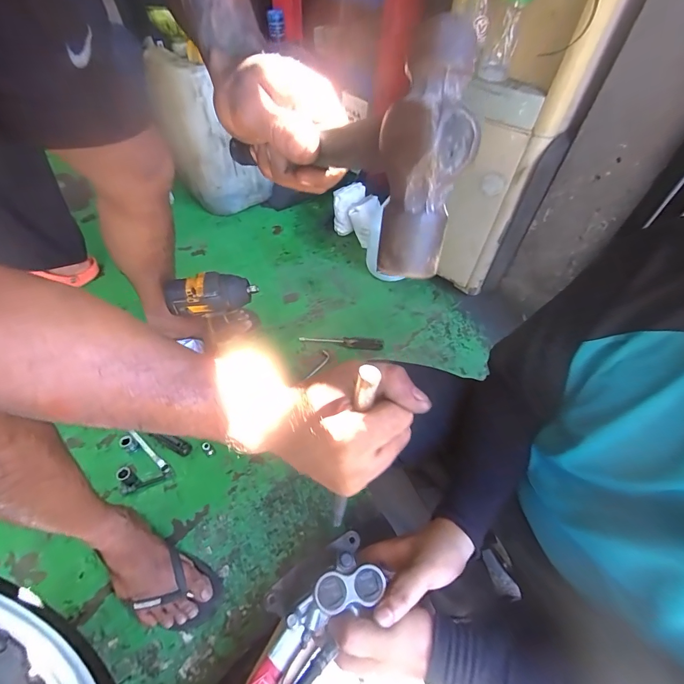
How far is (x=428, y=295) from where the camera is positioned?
3.727 ft

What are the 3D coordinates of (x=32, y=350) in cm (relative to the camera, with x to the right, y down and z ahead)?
(-18.1, 0.5, 21.0)

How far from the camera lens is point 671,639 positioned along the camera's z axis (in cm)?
32.1

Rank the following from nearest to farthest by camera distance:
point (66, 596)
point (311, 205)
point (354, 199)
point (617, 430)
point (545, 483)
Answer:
point (617, 430)
point (545, 483)
point (66, 596)
point (354, 199)
point (311, 205)

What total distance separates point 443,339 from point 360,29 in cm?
123.3

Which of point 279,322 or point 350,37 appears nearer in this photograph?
point 279,322

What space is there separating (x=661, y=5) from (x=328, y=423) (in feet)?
2.95

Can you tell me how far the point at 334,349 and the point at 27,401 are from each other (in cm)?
77.3

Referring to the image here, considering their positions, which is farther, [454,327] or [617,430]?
[454,327]

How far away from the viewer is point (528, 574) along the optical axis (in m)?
0.49

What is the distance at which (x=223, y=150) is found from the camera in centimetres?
116.5

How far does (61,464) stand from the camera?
1.529ft

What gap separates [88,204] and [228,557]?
4.556 feet

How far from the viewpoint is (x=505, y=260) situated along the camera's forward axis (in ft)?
3.39

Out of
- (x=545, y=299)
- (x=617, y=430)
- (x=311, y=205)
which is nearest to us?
(x=617, y=430)

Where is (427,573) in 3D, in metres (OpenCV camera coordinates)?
(0.081, 0.219, 0.342)

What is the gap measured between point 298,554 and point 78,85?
822 mm

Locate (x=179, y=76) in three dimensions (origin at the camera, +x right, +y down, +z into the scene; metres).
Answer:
(-0.458, -0.751, 1.018)

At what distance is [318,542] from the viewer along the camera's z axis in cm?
72.4

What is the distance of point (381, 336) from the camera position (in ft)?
3.31

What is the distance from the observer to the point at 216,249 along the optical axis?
122.9 cm

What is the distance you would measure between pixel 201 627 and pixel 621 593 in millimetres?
643
